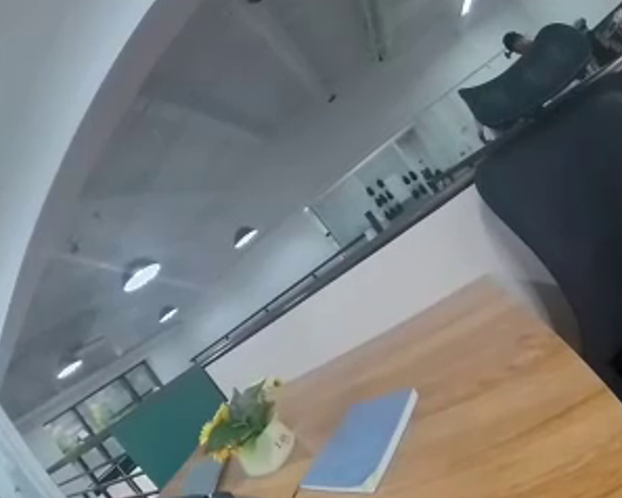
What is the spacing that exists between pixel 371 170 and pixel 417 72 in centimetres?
185.4

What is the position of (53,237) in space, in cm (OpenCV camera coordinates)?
(-155.7, -16.5, 156.8)

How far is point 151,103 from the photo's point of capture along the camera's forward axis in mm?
3216

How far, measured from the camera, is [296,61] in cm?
433.0

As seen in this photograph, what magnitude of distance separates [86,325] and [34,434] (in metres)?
1.949

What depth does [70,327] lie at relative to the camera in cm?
366.1

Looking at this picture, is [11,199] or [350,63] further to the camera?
[350,63]

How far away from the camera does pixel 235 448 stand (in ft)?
1.691

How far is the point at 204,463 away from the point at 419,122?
617.2 centimetres

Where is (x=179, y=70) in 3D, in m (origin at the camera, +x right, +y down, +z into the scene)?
(-1.281, -2.020, 3.188)

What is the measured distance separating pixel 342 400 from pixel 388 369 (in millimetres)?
121

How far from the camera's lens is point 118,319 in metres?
4.356

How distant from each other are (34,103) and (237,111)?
334.1 cm

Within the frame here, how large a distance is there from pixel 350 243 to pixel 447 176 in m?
2.051

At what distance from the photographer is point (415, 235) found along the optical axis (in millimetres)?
861

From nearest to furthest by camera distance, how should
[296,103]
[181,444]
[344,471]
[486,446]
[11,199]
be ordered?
1. [486,446]
2. [344,471]
3. [181,444]
4. [11,199]
5. [296,103]

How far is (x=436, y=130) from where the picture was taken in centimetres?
571.8

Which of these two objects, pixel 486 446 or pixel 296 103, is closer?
pixel 486 446

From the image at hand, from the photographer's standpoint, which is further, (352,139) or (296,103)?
(352,139)

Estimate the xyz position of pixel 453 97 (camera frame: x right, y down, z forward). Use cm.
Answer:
(247.0, -260.6, 550.7)

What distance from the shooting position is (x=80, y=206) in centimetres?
311.1

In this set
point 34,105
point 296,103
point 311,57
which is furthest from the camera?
point 296,103

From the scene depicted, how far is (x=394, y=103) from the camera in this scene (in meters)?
5.596
